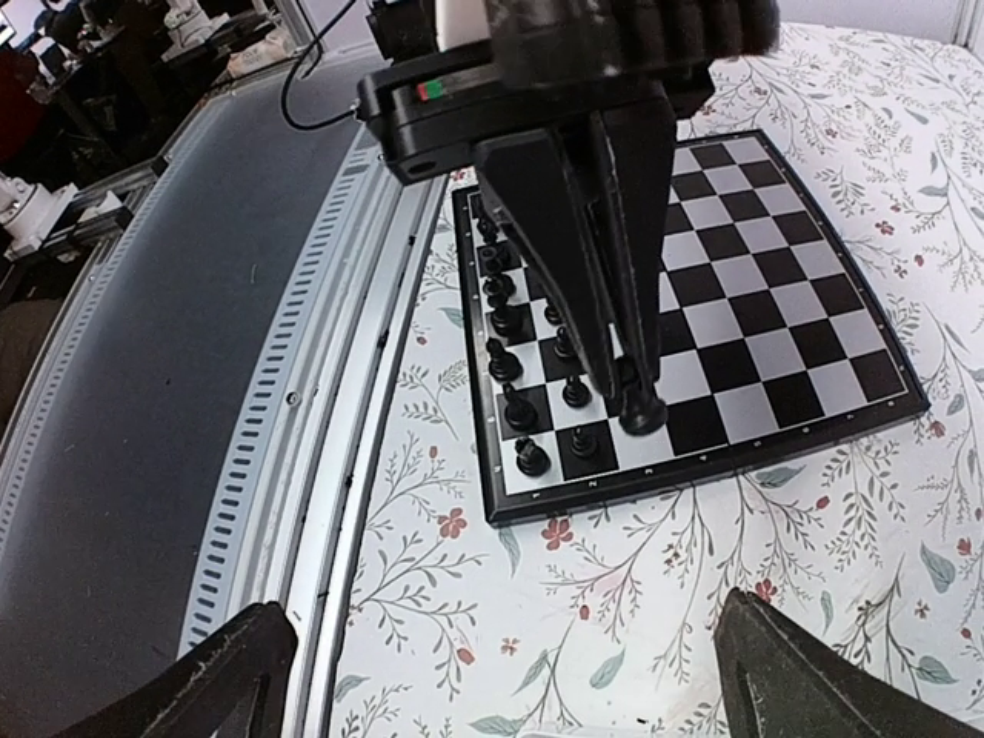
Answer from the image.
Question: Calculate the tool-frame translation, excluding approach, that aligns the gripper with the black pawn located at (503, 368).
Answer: Shift 0.5 cm to the right and 5.0 cm down.

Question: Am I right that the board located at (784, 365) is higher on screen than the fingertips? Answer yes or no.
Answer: Yes.

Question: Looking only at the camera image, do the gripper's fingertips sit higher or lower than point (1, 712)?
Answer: In the camera image, the gripper's fingertips appear higher than point (1, 712).

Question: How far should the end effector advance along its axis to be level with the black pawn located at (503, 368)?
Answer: About 22.6 cm.

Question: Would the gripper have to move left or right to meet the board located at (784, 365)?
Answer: I'm going with right.

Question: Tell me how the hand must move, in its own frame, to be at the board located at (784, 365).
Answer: The fingertips will meet the board located at (784, 365) after a gripper-frame move of 17.5 cm to the right, 3.3 cm down and 19.3 cm forward.

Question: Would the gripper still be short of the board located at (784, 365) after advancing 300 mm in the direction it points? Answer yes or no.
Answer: no

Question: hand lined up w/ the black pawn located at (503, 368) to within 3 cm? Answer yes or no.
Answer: no

